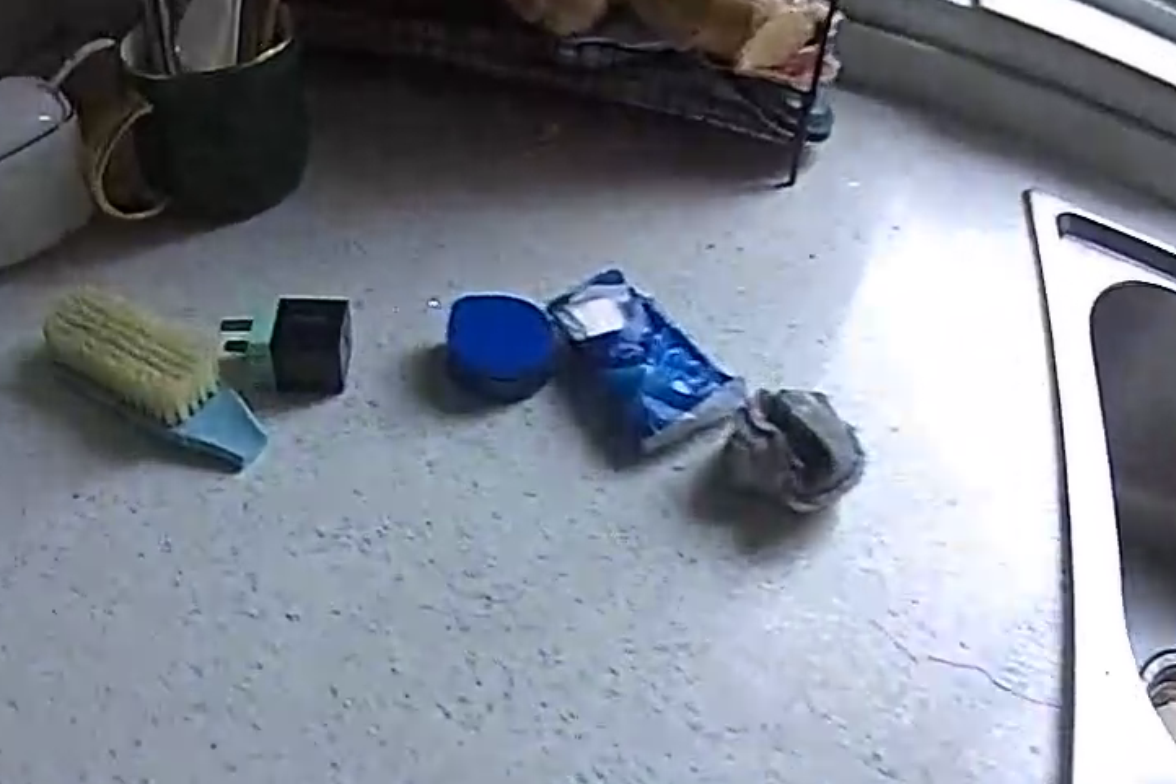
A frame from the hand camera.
camera range to the scrub brush ... 13.2 inches
the crumpled grey wad measured width ... 1.9 inches
closer to camera (the blue-and-white wrapper vs the speckled countertop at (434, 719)) ... the speckled countertop
range to the small black cube ... 13.8 inches
the round blue lid z-depth ... 14.0 inches
